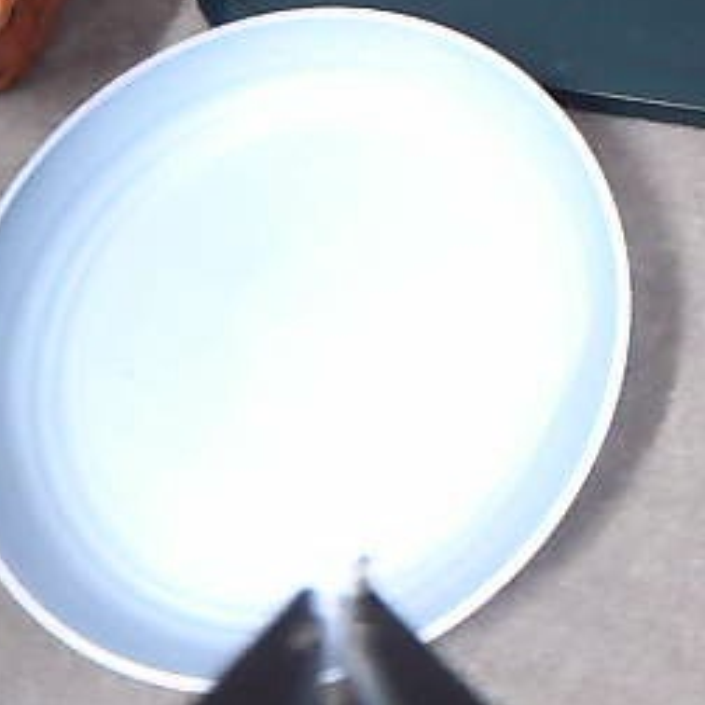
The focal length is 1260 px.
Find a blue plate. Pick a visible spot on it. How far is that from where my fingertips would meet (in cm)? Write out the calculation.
Where the fingertips would meet: at (345, 679), depth ≈ 12.3 cm
Blue plate: at (116, 300), depth ≈ 38.9 cm
Ahead = object depth - fingertip depth = 38.9 - 12.3 = 26.6 cm
Right of the fingertips ≈ -6.9 cm
Down from the fingertips ≈ -5.3 cm
Distance = √(ahead² + right² + down²) = √(26.6² + (-6.9)² + (-5.3)²) = 28.0 cm
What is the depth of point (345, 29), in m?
0.362
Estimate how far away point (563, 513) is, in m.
0.304
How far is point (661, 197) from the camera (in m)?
0.345
